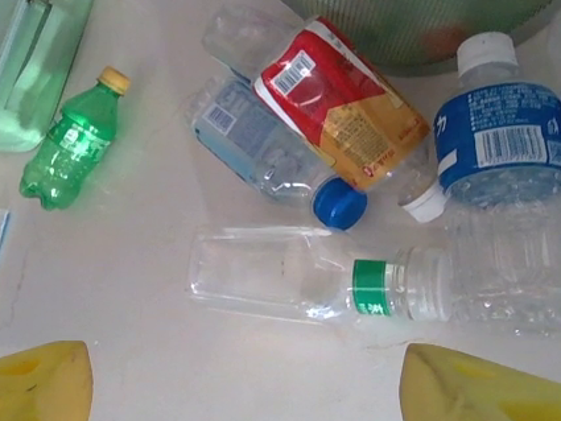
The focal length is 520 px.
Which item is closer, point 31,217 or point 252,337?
point 252,337

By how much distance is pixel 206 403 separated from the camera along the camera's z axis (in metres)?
0.386

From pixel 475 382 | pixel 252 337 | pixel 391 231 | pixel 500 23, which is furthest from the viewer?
pixel 252 337

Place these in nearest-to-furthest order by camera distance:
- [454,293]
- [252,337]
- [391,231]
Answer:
[454,293] → [391,231] → [252,337]

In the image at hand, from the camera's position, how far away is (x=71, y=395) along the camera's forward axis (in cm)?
8.5

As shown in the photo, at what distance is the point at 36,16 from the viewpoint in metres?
0.585

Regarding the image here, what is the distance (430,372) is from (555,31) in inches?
9.99

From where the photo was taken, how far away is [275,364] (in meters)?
0.362

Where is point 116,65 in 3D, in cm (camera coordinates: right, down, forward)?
(-19.0, -16.8, 57.9)

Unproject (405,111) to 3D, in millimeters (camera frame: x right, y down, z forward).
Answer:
(69, -55, 291)

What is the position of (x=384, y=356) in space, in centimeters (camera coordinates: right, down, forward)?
(6.2, 8.8, 32.3)

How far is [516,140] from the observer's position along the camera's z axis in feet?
0.835

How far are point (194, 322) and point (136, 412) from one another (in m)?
0.090

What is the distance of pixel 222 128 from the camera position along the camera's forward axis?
37.1cm

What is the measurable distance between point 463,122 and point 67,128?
1.257 ft

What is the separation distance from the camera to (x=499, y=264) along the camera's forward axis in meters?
0.270

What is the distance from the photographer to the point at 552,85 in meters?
0.307

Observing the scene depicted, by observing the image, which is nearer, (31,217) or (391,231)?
(391,231)

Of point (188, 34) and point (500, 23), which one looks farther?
point (188, 34)

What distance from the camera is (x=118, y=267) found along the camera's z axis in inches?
18.93

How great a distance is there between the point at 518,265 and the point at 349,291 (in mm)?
87

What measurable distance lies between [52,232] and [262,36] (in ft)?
1.095

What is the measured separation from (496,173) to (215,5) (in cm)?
35.5
